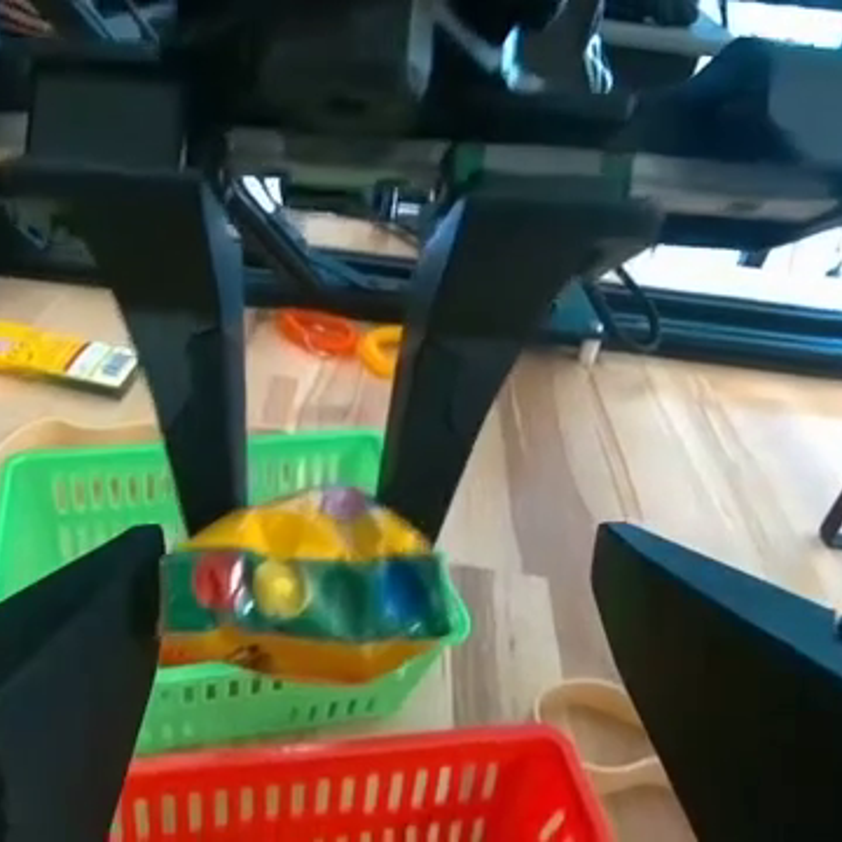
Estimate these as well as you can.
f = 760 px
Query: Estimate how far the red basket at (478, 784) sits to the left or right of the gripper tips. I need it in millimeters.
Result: 33 mm to the right
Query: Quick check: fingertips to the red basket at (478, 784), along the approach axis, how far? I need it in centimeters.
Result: ~7.1 cm
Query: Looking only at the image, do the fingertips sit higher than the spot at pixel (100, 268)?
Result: no
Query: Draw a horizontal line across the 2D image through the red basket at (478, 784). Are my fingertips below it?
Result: no
